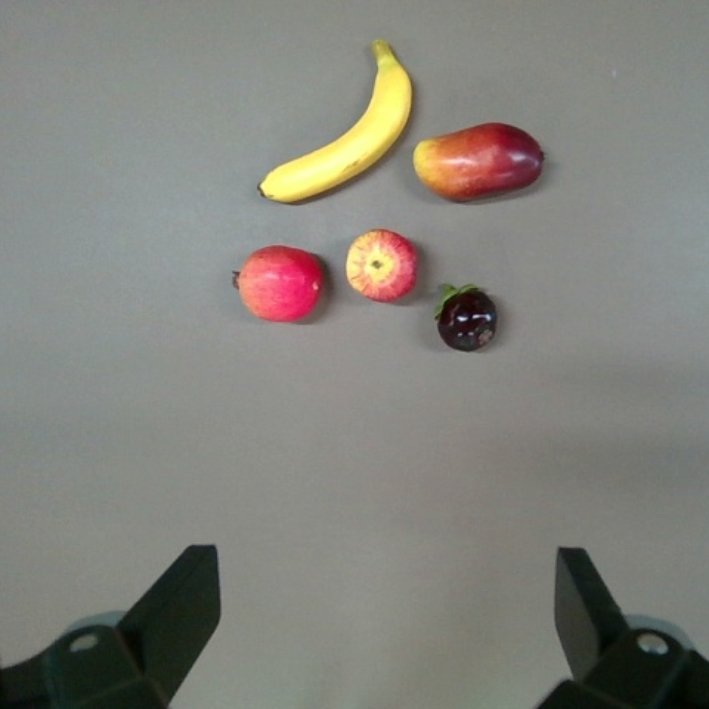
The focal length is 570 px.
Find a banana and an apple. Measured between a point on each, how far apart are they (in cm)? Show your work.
Banana: pixel (350, 136), depth ≈ 55.4 cm
Apple: pixel (381, 265), depth ≈ 53.4 cm
Difference in the image plane ≈ 13.3 cm
Depth difference = 55.4 - 53.4 = 2.0 cm
Total distance = √(difference in the image plane² + depth difference²) = √(13.3² + 2.0²) = 13.4 cm
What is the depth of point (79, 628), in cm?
10.7
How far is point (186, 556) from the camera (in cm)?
14.2
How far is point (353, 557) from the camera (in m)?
0.641
